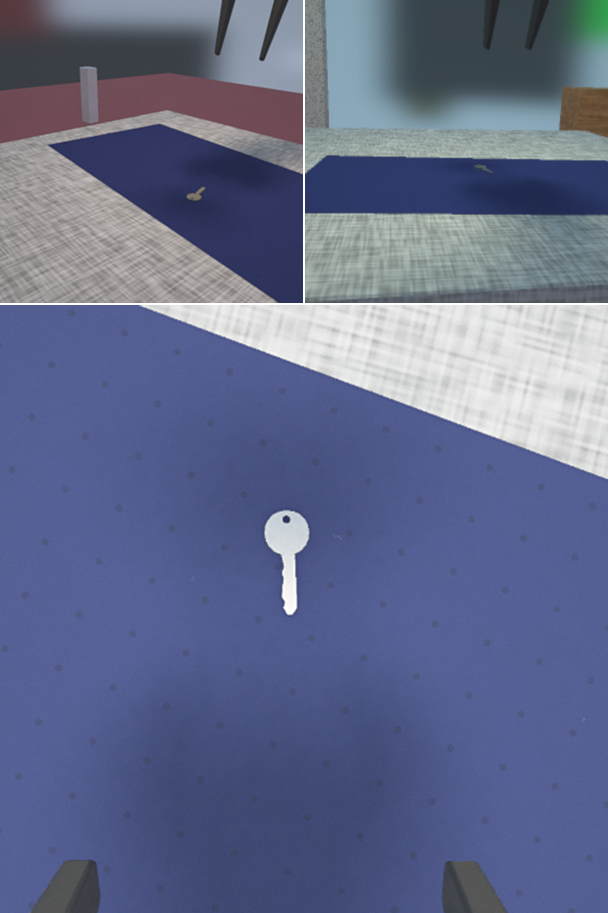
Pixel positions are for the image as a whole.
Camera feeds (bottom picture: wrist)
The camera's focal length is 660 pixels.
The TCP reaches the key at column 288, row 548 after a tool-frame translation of zero centimetres right, one centimetre up and twenty-one centimetres forward.
